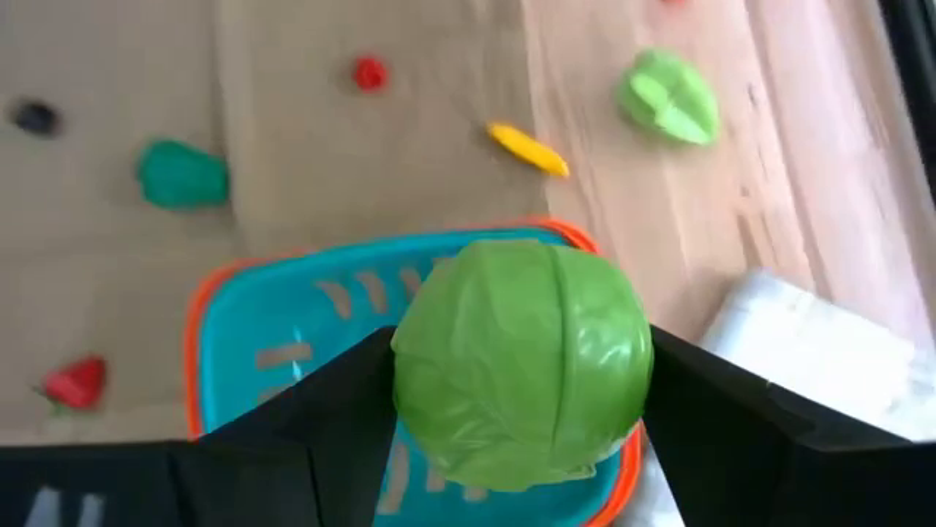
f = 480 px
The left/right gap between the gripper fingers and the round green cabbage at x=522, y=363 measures 0.3 cm left.
